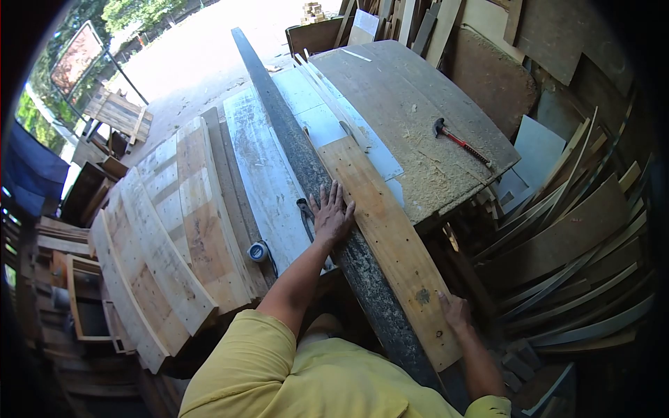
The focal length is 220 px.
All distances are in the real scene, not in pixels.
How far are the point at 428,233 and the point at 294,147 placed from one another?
3.325ft

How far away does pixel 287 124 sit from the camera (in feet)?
2.427

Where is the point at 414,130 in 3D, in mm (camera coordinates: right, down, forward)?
(298, -306, 729)

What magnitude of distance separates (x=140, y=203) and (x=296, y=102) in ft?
2.453

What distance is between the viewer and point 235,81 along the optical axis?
2279mm

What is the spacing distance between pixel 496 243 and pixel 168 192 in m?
1.721

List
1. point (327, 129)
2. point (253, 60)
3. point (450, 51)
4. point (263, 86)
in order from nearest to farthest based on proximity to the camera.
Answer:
point (327, 129) < point (263, 86) < point (253, 60) < point (450, 51)

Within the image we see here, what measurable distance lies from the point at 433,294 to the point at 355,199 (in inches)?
13.55

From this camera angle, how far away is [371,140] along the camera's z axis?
0.714 meters

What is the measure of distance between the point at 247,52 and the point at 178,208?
1148 mm

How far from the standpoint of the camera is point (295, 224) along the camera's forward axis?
0.629 m

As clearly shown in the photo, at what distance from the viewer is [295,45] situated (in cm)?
158.3

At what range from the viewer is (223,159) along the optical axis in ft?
2.441

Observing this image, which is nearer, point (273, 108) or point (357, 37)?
point (273, 108)

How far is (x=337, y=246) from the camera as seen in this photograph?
572mm

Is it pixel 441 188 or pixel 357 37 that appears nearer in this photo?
pixel 441 188

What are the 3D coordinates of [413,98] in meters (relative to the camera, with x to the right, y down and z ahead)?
(0.339, -0.483, 0.788)

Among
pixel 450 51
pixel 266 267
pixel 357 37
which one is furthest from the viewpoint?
pixel 357 37

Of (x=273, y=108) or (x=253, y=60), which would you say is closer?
(x=273, y=108)

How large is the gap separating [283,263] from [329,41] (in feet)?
6.999

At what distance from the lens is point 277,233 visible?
624 millimetres

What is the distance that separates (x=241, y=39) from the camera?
45.67 inches

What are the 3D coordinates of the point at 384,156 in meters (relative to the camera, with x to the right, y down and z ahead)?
(0.166, -0.186, 0.692)
